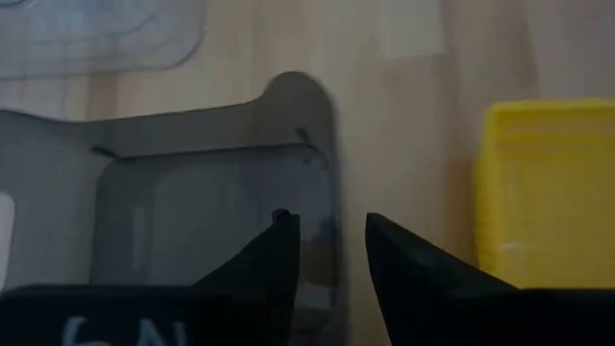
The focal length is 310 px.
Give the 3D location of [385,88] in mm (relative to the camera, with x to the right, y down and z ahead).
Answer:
(49, -57, 201)

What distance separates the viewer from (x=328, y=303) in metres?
0.186

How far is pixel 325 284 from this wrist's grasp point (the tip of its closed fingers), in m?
0.091

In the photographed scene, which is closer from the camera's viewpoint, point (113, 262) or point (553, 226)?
point (553, 226)

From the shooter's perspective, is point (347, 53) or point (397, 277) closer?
point (397, 277)

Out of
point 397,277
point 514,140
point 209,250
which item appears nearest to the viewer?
point 397,277

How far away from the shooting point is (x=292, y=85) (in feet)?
0.685

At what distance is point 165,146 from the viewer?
0.720 ft

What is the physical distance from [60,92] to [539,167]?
1.102 ft

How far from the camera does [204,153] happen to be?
21.6 centimetres

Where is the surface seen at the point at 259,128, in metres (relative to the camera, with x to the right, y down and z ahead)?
(-0.034, -0.032, 0.209)

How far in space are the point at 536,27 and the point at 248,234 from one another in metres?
0.226

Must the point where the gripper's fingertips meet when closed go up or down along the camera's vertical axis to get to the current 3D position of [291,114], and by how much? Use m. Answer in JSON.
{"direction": "up", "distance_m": 0.060}

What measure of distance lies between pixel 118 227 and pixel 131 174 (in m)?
0.039

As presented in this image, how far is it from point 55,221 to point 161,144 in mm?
94

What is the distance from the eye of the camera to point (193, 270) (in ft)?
0.672

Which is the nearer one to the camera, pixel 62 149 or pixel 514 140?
pixel 514 140

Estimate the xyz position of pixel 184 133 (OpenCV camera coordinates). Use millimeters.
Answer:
(-89, -30, 218)

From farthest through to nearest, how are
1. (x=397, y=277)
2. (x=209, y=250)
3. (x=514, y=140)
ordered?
(x=209, y=250), (x=514, y=140), (x=397, y=277)

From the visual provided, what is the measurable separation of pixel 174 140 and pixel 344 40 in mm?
137

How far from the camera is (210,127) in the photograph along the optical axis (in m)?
0.215

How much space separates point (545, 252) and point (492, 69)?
0.114 metres

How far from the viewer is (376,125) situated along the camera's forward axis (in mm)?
199

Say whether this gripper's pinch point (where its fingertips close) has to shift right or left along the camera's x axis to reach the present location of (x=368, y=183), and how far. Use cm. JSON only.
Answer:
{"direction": "right", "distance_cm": 2.6}

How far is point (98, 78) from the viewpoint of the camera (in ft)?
0.761

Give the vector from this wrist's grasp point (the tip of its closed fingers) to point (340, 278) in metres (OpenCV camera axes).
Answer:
(0.008, 0.043, 0.079)

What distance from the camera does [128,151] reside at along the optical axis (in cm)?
22.3
